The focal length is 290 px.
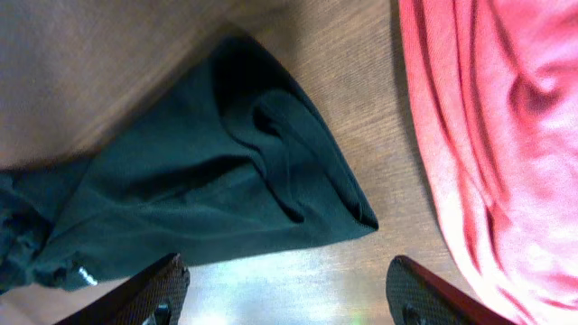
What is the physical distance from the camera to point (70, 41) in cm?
22.0

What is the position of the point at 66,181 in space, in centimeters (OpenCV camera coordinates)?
(-24.0, 2.1, 31.7)

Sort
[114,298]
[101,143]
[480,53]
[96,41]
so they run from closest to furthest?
[114,298]
[480,53]
[96,41]
[101,143]

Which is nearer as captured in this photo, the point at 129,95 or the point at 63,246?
the point at 129,95

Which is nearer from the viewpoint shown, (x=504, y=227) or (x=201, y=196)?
(x=504, y=227)

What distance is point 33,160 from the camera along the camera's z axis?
341 mm

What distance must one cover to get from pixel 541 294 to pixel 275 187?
0.163 m

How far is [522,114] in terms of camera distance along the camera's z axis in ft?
0.379

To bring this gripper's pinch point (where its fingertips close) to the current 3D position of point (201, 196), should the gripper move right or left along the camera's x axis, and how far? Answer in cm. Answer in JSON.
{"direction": "left", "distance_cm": 5.9}

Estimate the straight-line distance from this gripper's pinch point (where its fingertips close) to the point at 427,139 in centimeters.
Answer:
10.0

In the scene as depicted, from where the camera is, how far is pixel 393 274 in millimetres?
91

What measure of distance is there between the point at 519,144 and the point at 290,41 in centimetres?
11.8

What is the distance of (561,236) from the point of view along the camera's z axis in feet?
0.434

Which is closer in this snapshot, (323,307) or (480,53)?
(480,53)

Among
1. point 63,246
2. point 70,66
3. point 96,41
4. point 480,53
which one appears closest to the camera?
point 480,53

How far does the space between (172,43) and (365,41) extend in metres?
0.122

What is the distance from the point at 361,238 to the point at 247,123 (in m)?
0.119

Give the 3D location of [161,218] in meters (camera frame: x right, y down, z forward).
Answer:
(-0.110, 0.050, 0.258)

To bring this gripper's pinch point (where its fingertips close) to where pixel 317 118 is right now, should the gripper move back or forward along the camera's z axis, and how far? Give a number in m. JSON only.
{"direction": "forward", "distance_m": 0.079}

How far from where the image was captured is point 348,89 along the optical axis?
0.162 meters

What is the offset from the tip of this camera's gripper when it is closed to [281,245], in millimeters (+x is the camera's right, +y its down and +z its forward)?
(-4, 35, 151)

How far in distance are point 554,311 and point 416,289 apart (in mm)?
158

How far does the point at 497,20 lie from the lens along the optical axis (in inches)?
4.16

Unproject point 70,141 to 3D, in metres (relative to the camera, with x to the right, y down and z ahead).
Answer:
(-0.216, -0.021, 0.291)

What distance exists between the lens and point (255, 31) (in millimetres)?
163

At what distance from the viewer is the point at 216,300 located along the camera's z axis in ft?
1.160

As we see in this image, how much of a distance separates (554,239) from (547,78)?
78mm
